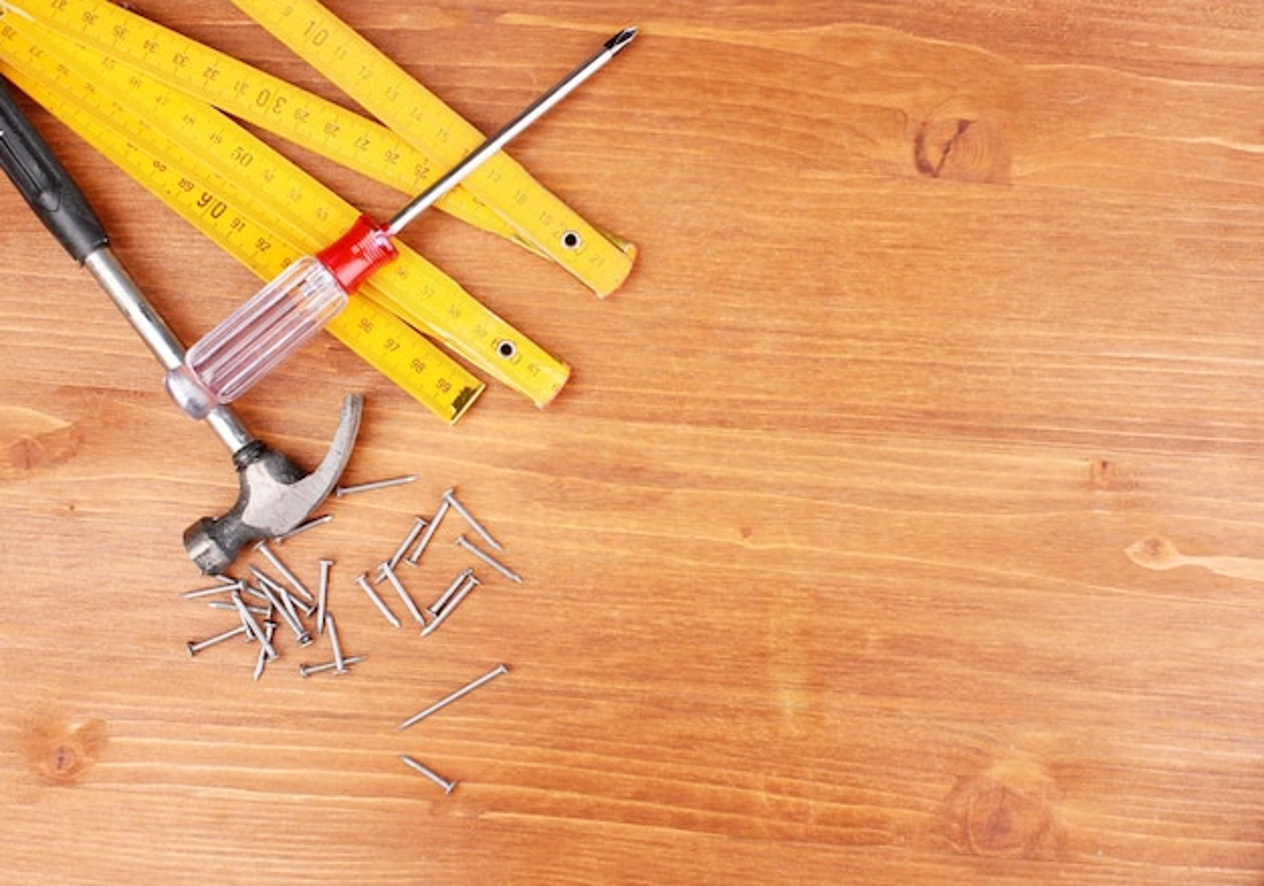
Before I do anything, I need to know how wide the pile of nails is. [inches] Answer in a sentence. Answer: It measures about 4.2 inches.
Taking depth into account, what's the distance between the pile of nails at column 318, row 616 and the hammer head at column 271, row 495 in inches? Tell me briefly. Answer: ~1.7 inches
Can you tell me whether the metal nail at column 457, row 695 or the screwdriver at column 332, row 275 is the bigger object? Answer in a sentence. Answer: The screwdriver is larger.
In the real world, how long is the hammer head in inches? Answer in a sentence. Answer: I'd say 2.7 inches.
